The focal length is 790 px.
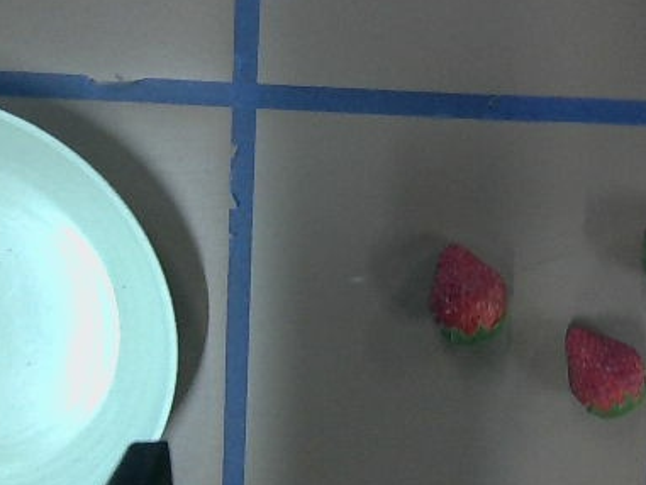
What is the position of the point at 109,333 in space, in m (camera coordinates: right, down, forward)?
(-0.089, 0.038, 0.333)

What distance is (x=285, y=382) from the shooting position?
0.344 metres

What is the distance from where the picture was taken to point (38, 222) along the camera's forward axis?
0.325 meters

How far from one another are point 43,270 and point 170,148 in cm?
7.3

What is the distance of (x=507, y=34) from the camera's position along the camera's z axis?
311mm

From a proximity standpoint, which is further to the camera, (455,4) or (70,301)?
(70,301)

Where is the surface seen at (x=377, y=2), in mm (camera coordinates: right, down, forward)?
(21, -93, 311)

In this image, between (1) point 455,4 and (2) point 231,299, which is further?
(2) point 231,299

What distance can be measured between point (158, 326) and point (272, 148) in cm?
8.6

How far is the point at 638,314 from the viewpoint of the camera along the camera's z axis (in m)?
0.332

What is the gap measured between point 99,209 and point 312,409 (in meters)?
0.124

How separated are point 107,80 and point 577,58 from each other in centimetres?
18.6

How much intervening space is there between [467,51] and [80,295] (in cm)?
18.5

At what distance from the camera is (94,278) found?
328 mm

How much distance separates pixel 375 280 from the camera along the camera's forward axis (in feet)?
1.094

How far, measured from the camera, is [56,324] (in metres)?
0.334

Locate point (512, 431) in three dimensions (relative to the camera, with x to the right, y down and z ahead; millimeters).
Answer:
(84, 83, 345)

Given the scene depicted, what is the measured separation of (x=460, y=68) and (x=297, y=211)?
8.7cm

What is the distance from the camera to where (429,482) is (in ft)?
1.151

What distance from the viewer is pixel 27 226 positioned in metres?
0.326
